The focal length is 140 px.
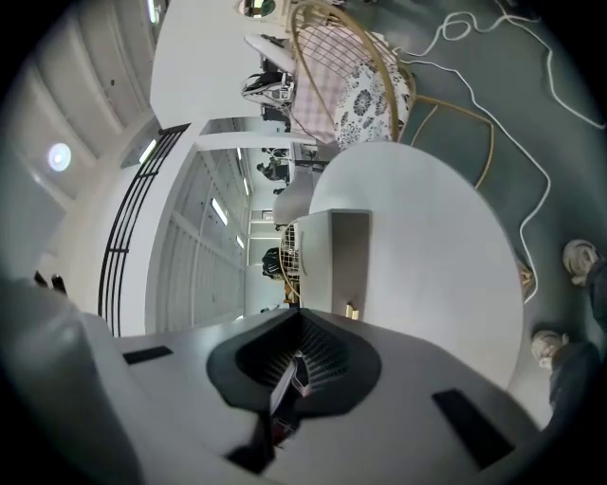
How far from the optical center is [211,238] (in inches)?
142.43

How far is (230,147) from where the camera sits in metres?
2.351

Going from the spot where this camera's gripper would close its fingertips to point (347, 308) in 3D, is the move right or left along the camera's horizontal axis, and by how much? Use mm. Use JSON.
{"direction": "right", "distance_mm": 57}

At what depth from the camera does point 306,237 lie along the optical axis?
227 millimetres

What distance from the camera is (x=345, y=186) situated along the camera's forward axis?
19.6cm

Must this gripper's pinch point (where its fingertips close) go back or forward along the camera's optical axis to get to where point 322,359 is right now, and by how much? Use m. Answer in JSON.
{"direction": "back", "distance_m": 0.029}

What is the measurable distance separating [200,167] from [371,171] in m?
4.050

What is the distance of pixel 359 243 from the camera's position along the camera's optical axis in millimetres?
140

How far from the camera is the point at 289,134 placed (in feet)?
7.823

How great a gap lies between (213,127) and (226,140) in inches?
56.19

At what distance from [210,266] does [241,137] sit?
3187 mm

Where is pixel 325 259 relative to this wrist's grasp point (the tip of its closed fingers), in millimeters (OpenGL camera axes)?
(31, 33, -37)

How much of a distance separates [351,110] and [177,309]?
3375 millimetres

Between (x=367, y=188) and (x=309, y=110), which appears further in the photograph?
(x=309, y=110)

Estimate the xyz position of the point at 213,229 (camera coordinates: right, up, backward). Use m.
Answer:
(-2.557, 0.294, -3.744)

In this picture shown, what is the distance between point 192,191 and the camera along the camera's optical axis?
8.485 feet

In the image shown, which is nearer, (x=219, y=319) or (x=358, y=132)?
(x=358, y=132)

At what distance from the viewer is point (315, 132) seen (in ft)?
2.657

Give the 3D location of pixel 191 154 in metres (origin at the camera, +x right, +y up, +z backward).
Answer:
(-2.033, 1.554, -1.992)

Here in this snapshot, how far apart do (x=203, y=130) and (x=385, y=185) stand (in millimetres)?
3795

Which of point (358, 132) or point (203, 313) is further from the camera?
point (203, 313)

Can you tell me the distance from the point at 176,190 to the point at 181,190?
606mm

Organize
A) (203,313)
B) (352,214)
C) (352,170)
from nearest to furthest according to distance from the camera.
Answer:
(352,214), (352,170), (203,313)

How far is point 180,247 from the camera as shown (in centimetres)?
224.7

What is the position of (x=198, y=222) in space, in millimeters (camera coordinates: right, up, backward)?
(-2452, 420, -2941)

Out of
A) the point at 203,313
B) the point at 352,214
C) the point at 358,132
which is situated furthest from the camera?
the point at 203,313

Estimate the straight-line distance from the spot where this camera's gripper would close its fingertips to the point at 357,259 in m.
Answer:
0.079
